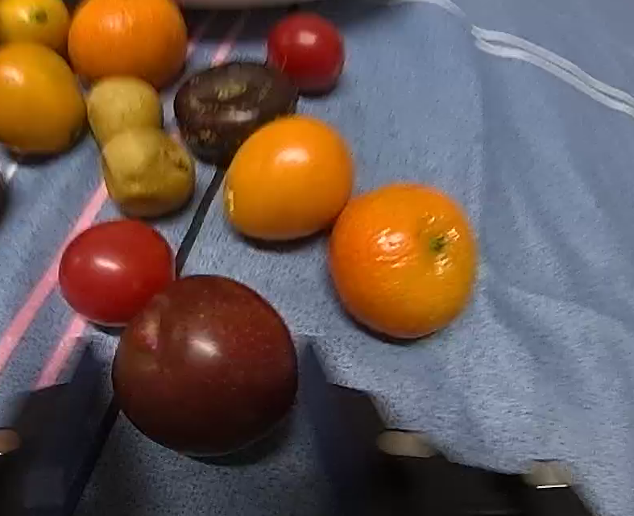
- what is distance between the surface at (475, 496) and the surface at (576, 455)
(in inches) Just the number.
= 3.4
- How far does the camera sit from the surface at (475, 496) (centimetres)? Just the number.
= 7.7
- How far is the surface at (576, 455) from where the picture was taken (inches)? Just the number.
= 5.4
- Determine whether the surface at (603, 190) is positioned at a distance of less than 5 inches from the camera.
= No
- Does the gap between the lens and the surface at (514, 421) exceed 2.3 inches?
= Yes
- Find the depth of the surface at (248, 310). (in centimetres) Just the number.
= 10.3
